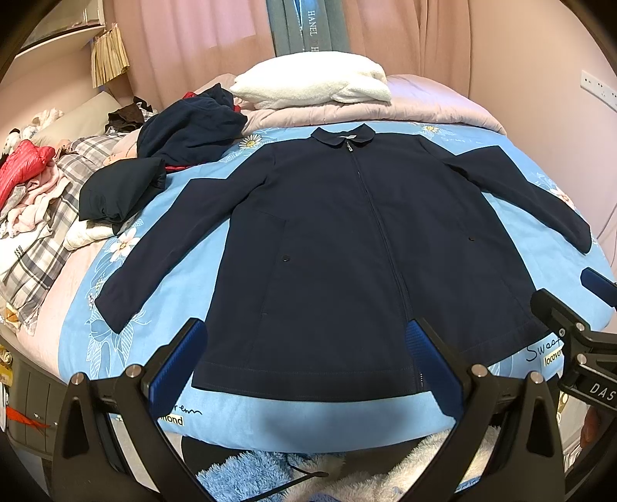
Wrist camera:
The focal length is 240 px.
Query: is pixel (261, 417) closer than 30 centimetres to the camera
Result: Yes
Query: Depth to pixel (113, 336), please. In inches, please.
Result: Approximately 10.9 inches
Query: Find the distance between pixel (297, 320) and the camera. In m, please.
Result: Approximately 0.267 metres
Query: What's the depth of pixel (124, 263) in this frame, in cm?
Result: Approximately 36.2 centimetres
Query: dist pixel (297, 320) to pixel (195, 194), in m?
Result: Approximately 0.349 metres
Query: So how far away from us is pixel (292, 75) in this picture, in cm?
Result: Approximately 60.0 centimetres
